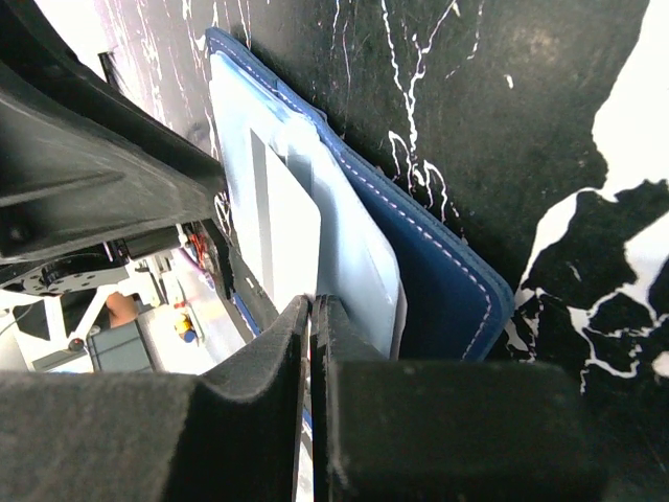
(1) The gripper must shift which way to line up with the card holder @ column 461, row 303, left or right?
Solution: right
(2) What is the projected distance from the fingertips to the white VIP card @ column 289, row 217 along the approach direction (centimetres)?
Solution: 1.6 cm
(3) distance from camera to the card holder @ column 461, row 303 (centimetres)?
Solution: 8.9 cm
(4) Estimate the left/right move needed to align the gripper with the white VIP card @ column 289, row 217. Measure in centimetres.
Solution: left: 0.7 cm
